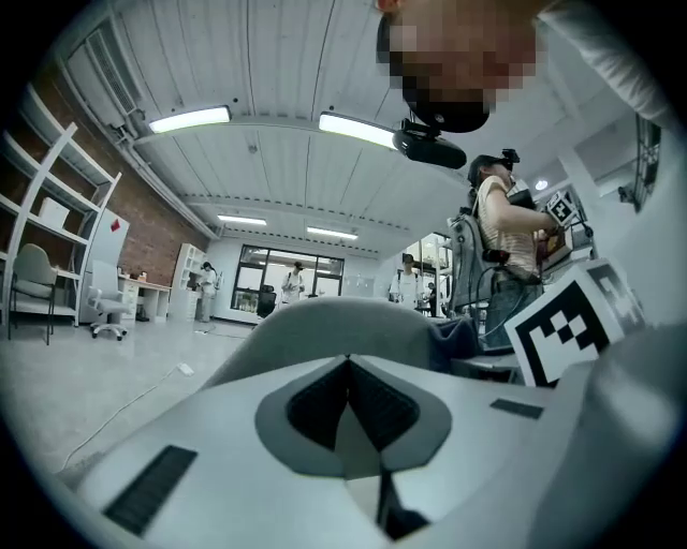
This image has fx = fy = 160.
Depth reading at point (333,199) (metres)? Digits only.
3.11
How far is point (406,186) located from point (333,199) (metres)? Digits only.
1.43
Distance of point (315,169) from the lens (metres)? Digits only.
2.35
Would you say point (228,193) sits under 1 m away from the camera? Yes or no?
no
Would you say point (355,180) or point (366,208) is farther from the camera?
point (366,208)
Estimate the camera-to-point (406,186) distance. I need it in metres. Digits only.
2.50
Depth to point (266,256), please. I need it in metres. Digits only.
4.66
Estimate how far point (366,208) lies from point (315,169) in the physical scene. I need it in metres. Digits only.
1.37
